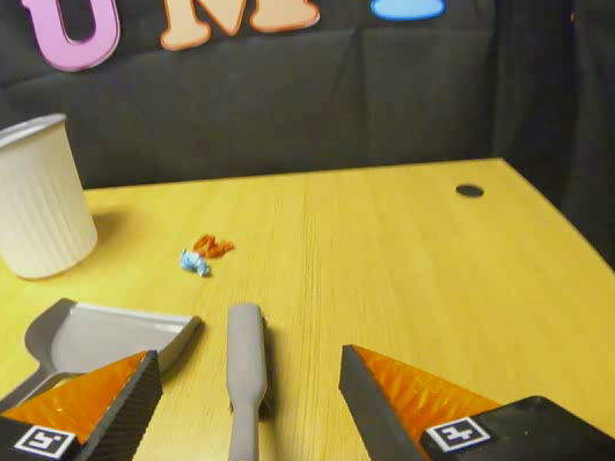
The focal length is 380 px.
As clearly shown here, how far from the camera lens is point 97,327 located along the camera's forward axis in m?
0.419

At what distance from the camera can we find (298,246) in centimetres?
59.1

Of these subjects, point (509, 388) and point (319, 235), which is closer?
point (509, 388)

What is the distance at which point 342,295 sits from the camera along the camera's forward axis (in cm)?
48.3

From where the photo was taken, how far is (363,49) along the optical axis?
2.358 feet

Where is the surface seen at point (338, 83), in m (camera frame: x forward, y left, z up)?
(0.762, -0.079, 0.364)

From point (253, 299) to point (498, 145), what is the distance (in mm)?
759

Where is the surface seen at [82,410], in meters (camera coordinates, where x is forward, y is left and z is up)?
(0.095, 0.071, -0.072)

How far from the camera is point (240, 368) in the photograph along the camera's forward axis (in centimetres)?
30.5

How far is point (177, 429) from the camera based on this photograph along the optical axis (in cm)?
30.4

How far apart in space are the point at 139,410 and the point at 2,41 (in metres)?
1.124

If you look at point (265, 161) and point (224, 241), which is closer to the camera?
point (224, 241)

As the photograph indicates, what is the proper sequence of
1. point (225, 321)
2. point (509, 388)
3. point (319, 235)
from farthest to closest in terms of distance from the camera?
point (319, 235)
point (225, 321)
point (509, 388)

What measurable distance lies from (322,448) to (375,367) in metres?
0.223

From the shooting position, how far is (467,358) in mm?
372

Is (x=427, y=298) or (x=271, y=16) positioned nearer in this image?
(x=427, y=298)

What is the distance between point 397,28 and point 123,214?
2.502 feet

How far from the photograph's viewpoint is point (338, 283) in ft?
1.666

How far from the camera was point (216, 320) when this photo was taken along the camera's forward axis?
1.472 ft

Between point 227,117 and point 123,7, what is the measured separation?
40.8 cm

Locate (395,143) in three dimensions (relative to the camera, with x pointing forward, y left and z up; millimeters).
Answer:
(845, -215, 230)

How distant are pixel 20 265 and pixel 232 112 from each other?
1.916ft

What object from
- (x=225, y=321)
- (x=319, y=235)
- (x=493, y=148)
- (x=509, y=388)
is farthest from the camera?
(x=493, y=148)
